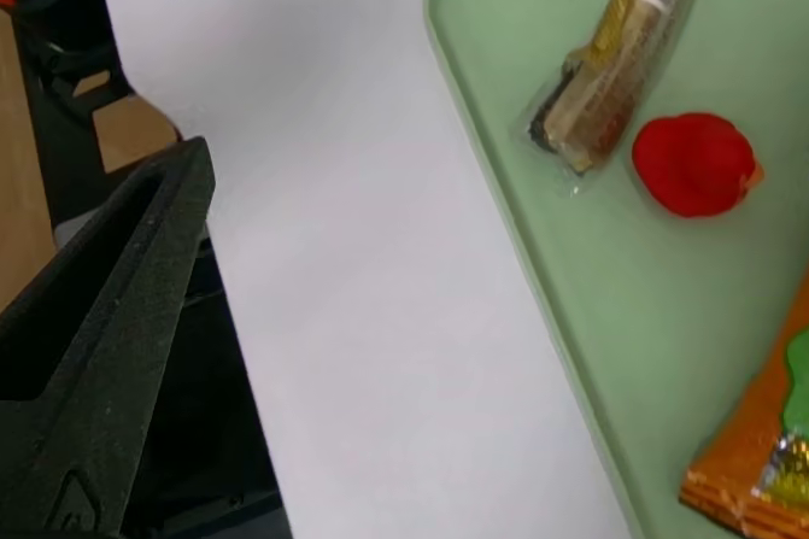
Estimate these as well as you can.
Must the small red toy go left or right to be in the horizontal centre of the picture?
Left
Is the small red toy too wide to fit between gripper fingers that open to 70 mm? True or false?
False
